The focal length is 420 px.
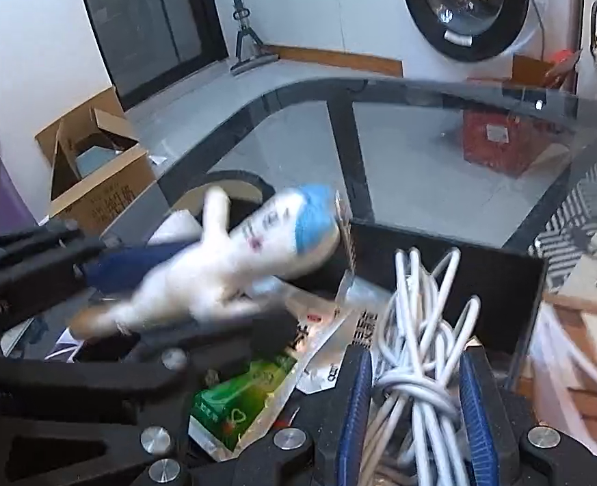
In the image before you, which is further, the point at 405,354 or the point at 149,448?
the point at 405,354

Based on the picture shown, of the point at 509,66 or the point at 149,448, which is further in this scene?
the point at 509,66

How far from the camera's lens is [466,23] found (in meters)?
1.031

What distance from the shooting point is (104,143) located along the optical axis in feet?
4.019

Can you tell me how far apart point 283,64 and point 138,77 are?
781 mm

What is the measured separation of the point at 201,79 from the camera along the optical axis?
216.0cm

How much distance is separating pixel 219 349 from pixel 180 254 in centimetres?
5.7

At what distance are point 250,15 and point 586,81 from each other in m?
1.777

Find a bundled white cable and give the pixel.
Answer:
(416, 399)

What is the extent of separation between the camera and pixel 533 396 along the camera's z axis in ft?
0.545

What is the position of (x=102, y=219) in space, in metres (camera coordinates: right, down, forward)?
(-0.608, -0.073, 1.182)

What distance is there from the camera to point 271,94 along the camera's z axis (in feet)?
1.826

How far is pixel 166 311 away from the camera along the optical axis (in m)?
0.146

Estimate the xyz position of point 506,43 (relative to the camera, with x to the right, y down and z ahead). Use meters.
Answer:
(0.505, -0.531, 0.904)

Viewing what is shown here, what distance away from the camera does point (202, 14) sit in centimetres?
201.4

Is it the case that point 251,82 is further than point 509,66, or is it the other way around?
point 251,82

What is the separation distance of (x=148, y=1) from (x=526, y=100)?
82.04 inches

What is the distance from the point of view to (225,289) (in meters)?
0.144
